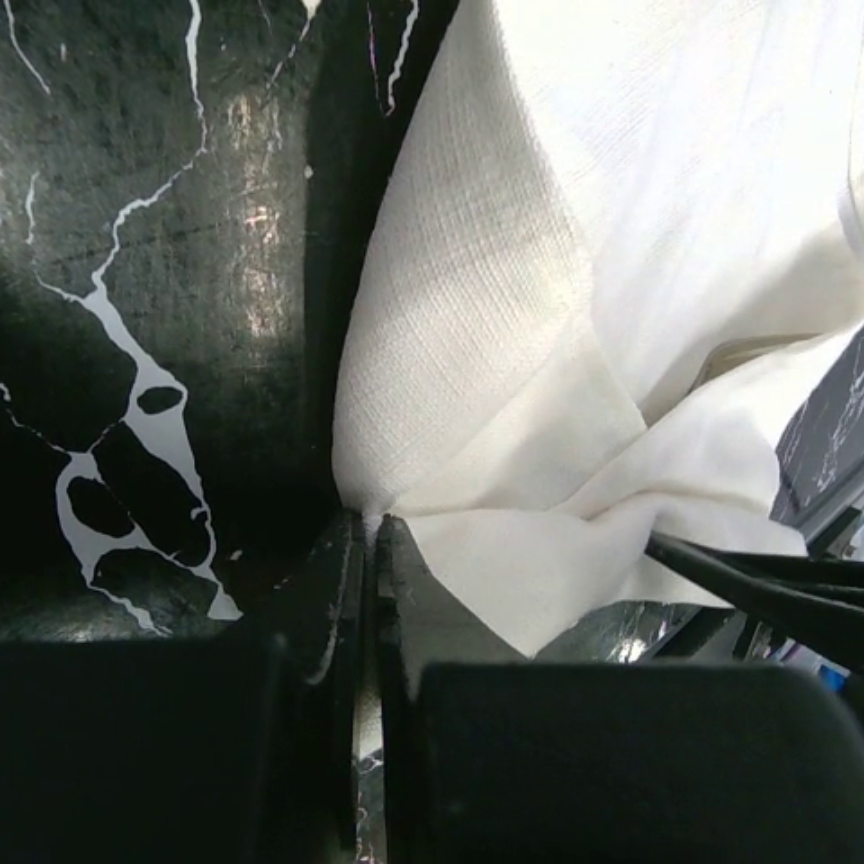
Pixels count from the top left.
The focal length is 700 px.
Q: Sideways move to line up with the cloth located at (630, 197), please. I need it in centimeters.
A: 6.2 cm right
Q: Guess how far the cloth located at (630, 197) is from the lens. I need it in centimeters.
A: 17.3 cm
